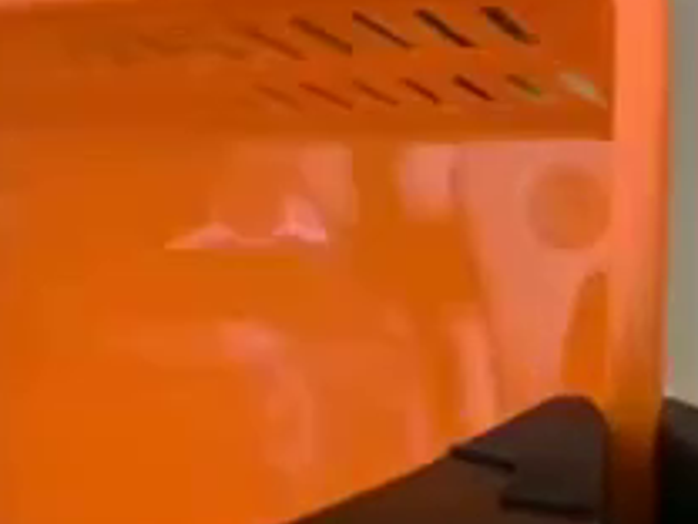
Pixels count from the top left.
Operator: Say the depth of the surface at (629,260).
A) 14.2 centimetres
B) 6.2 centimetres
C) 4.1 centimetres
D) 9.4 centimetres
Robot: D
Operator: Say the depth of the surface at (676,220).
A) 42.9 centimetres
B) 23.2 centimetres
C) 79.6 centimetres
Robot: A
Operator: Say the depth of the surface at (692,424).
A) 8.9 centimetres
B) 4.6 centimetres
Robot: A
Operator: Say the depth of the surface at (642,55).
A) 16.2 centimetres
B) 9.3 centimetres
Robot: B
